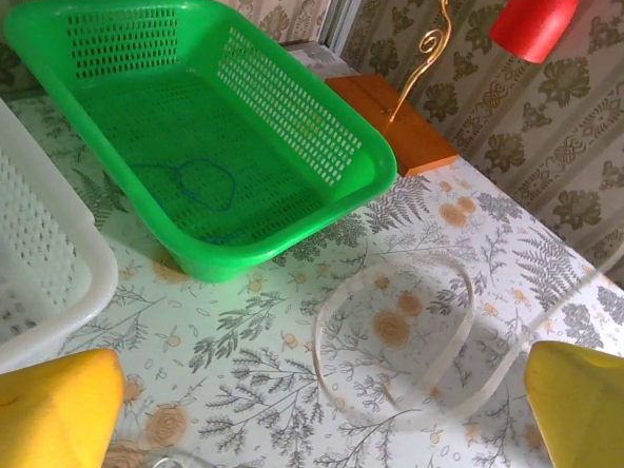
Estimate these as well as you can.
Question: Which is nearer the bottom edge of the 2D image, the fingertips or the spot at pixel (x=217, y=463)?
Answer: the spot at pixel (x=217, y=463)

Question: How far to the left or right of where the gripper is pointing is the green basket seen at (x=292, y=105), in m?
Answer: left by 0.032

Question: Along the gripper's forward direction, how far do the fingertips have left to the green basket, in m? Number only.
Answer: 0.441

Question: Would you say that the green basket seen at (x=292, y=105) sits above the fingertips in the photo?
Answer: yes

